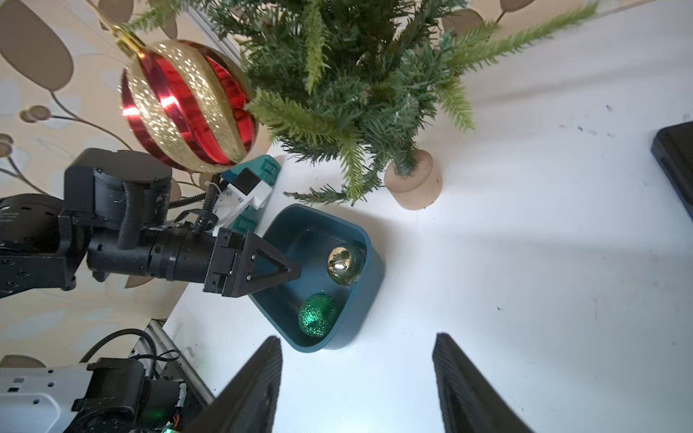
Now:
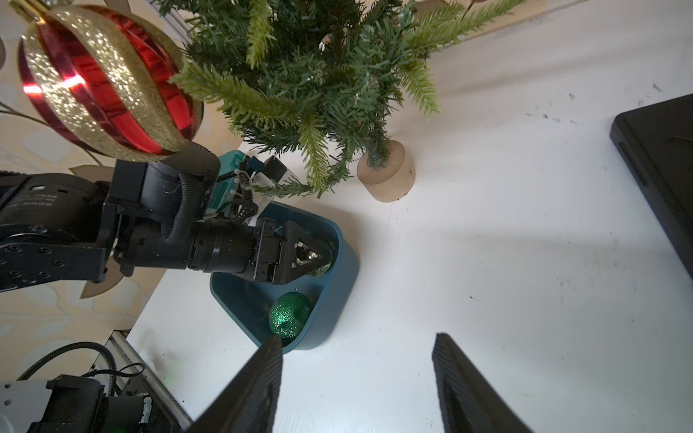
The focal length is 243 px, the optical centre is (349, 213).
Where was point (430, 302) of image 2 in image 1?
[456, 310]
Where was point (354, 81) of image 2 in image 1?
[394, 101]
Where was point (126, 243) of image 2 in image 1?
moved
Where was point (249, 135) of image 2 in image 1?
[288, 145]
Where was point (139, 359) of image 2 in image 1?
[174, 347]
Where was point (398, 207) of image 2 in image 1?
[424, 215]
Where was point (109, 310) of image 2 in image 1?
[148, 300]
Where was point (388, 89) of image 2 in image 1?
[424, 106]
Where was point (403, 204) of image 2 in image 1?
[429, 212]
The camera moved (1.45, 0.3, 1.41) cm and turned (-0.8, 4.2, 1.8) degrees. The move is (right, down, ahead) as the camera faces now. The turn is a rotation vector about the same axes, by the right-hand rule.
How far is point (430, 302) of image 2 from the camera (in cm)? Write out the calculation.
In image 1: (456, 310)
Lens distortion: small
With the camera's turn undone = (456, 310) rotated by (0.8, -4.2, -1.8) degrees = (438, 300)
Parallax in x = 438 - 430 = 8 px, too small to triangulate
Depth by eye ≈ 27.8 cm
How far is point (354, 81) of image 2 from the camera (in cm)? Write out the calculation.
In image 1: (394, 101)
Lens distortion: small, but non-square pixels can throw off triangulation
Depth by eye ≈ 16.9 cm
